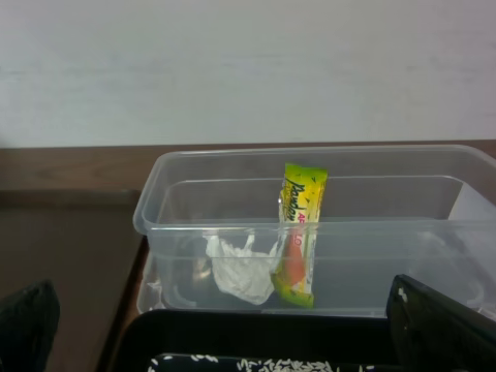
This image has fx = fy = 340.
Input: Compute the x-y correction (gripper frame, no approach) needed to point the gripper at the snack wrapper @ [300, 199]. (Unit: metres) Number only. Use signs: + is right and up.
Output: (0.080, -0.077)
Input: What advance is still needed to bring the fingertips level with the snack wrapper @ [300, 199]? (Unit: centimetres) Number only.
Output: 21.7
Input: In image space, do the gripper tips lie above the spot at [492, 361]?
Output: yes
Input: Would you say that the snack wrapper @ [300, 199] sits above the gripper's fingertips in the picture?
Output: yes
